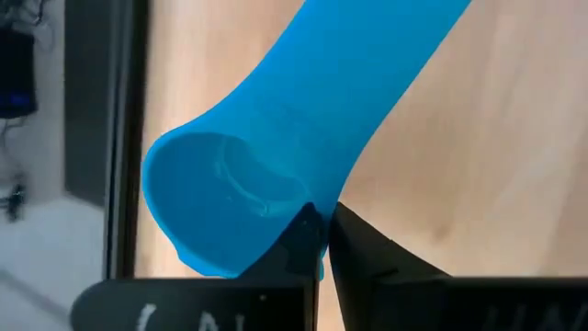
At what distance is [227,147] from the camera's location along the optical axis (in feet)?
0.39

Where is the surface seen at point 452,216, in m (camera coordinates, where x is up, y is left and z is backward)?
(-0.027, -0.088, -0.168)

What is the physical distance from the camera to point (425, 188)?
0.565 feet

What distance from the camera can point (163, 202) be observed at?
0.12m

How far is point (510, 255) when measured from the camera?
15.7cm

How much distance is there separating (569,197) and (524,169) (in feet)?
0.07

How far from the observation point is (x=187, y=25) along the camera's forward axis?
0.23 meters

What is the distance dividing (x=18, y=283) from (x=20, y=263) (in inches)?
6.19

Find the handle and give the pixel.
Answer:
(368,83)

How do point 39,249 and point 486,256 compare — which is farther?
point 39,249

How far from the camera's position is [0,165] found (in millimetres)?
1968

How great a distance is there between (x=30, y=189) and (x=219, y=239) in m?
2.41

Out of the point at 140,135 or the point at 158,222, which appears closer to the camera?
the point at 158,222

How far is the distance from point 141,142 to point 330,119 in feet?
0.74

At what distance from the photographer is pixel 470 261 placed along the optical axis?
16.5 cm

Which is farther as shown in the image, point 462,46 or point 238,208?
point 462,46

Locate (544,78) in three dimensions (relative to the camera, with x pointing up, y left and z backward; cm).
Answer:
(4.5, -12.3, -14.6)

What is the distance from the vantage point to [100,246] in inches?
10.91
